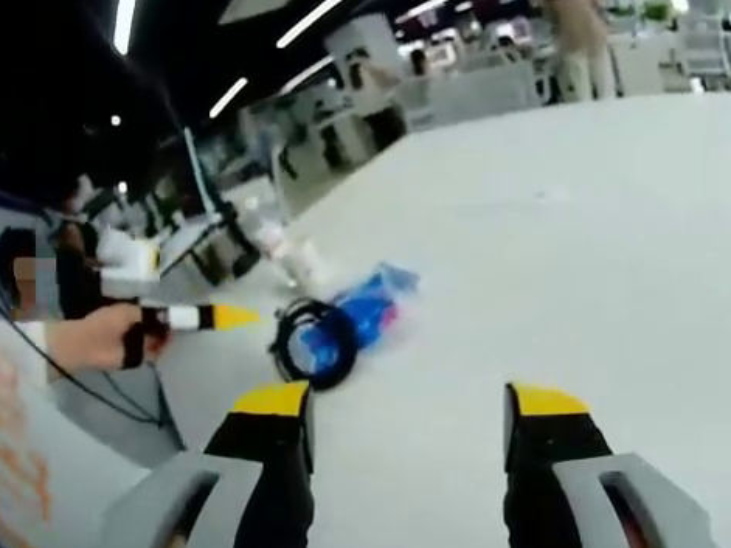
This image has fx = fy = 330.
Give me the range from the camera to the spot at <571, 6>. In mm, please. Around 1457 mm.
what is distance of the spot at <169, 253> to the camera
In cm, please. That's 77.9 cm.
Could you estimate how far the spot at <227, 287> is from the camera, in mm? That's 789 mm.
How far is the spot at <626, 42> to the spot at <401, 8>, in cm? Somewhere around 346.0 cm.
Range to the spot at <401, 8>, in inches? I'd estimate 147.1 in.
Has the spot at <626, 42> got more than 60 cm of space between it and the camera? yes
